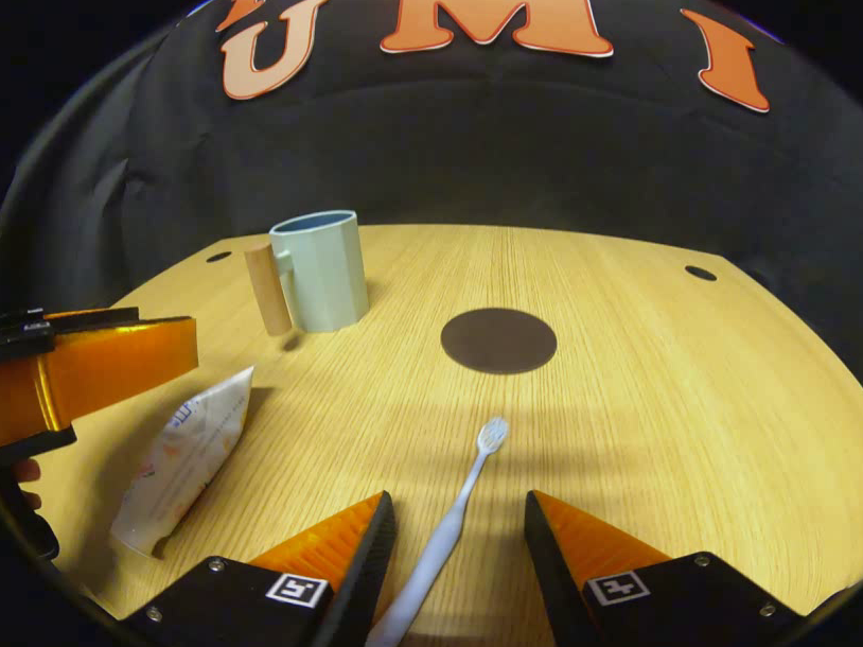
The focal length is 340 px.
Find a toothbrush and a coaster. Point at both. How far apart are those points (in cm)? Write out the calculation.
Toothbrush: at (441, 541), depth ≈ 12.4 cm
Coaster: at (499, 339), depth ≈ 25.0 cm
Offset across the image ≈ 11.0 cm
Depth offset = 25.0 - 12.4 = 12.6 cm
Total distance = sqrt(offset across the image^2 + depth offset^2) = sqrt(11.0^2 + 12.6^2) = 16.7 cm
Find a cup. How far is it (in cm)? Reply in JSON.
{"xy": [322, 272], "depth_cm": 23.2}
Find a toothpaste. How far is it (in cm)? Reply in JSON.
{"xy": [181, 460], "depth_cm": 12.3}
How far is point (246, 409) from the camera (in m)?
0.175
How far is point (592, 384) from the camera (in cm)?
20.8
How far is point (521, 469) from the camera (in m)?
0.159
